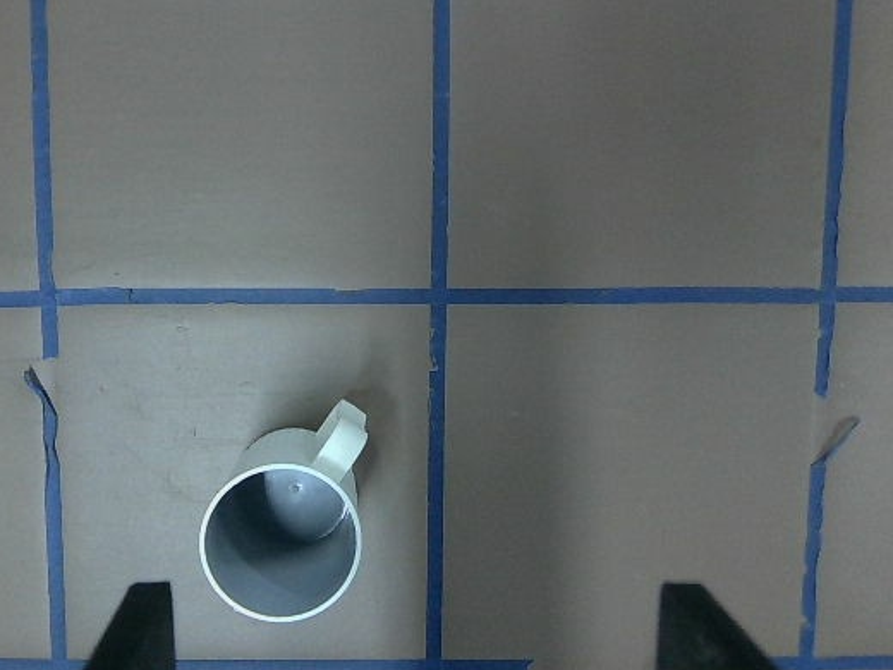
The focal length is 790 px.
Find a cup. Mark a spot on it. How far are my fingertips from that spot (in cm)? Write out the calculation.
Where the fingertips would meet: pixel (409, 600), depth ≈ 16.0 cm
Cup: pixel (280, 536), depth ≈ 49.8 cm
Ahead = object depth − fingertip depth = 49.8 − 16.0 = 33.8 cm
Right of the fingertips ≈ -5.6 cm
Down from the fingertips ≈ 8.3 cm
Total distance = √(ahead² + right² + down²) = √(33.8² + (-5.6)² + 8.3²) = 35.3 cm
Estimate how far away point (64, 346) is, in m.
0.493
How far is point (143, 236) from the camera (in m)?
0.486
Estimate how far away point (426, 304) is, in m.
0.490
